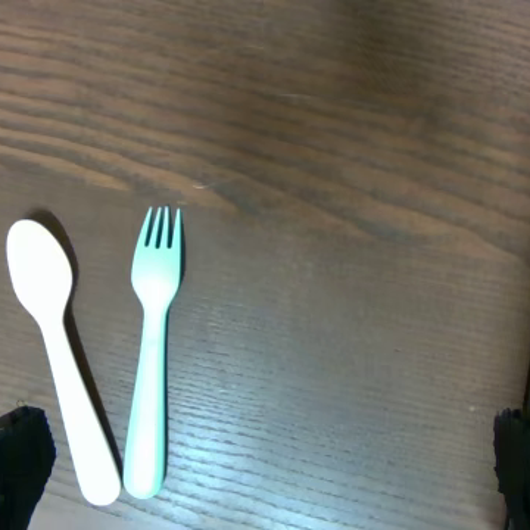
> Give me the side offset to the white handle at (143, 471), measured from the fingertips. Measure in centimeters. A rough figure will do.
left by 7 centimetres
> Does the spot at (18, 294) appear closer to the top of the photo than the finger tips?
yes
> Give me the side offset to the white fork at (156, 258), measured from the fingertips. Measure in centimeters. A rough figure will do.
left by 6 centimetres
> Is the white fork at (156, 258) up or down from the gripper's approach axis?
down
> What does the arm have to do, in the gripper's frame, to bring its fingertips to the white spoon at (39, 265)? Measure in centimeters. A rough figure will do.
left by 12 centimetres, then down by 4 centimetres, then forward by 16 centimetres
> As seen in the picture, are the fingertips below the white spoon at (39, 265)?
yes
